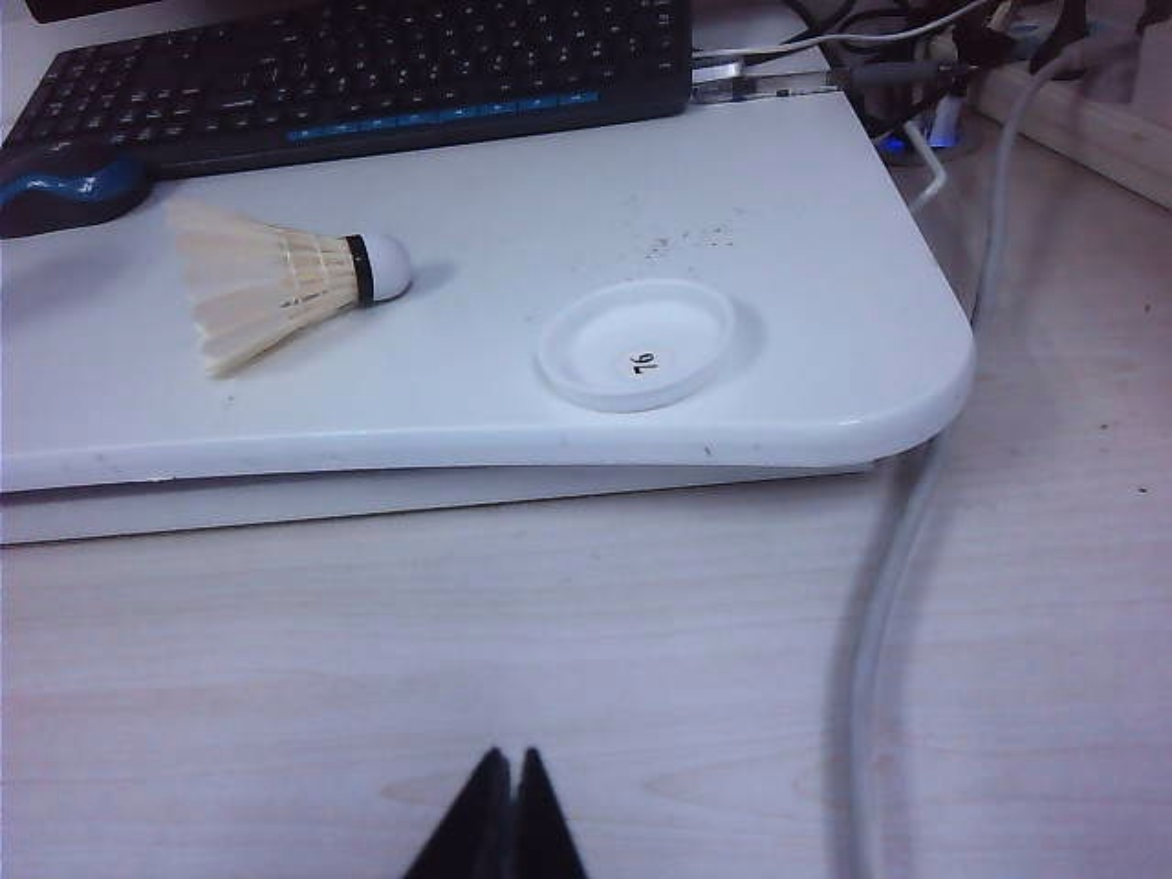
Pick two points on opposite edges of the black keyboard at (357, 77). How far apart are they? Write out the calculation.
Actual size: about 43.0 cm
Edges: (18, 117), (691, 38)
Apparent size = sqrt((691 - 18)^2 + (117 - 38)^2) = 678 px
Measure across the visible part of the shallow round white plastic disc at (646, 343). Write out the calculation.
Actual size: about 7.1 cm
Edges: (541, 374), (740, 317)
Apparent size = sqrt((740 - 541)^2 + (374 - 317)^2) = 207 px
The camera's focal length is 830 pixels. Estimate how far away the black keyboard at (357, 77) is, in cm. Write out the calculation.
Depth = focal length * actual size / apparent size = 830 * 43.0 / 678 = 52.6 cm
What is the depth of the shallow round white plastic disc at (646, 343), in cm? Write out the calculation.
Depth = focal length * actual size / apparent size = 830 * 7.1 / 207 = 28.5 cm
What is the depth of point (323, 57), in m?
0.51
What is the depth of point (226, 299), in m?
0.31
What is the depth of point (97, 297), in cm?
39.7
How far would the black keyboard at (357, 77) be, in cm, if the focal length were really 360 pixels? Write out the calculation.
Depth = focal length * actual size / apparent size = 360 * 43.0 / 678 = 22.8 cm
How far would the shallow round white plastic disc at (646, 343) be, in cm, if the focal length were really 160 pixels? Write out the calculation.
Depth = focal length * actual size / apparent size = 160 * 7.1 / 207 = 5.5 cm
